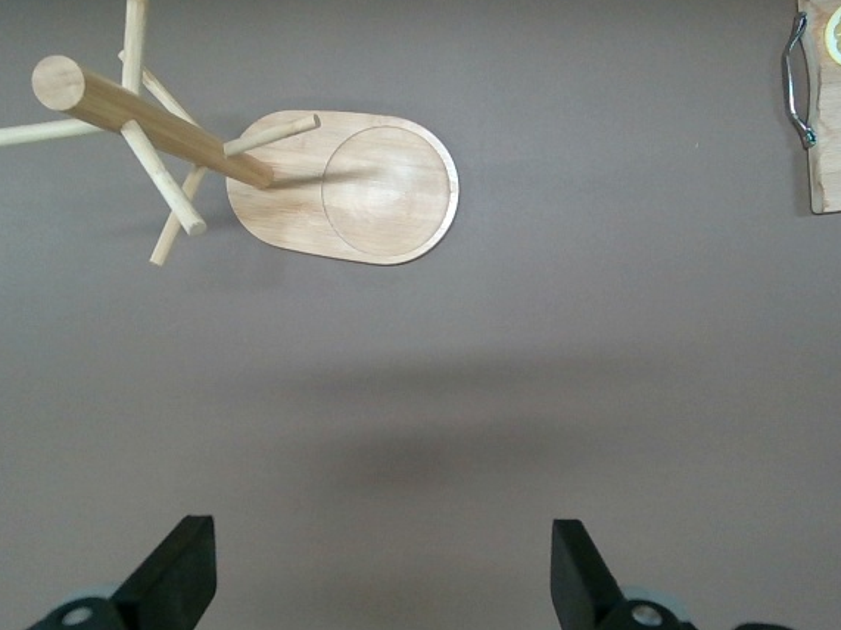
Should the hand be moved left or right to match up with the post at pixel (71, 90)? left
in the cam frame, jaws up or down toward the post at pixel (71, 90) up
How far must the end effector move forward until its tips are level with the post at pixel (71, 90)? Give it in cm. 10.8
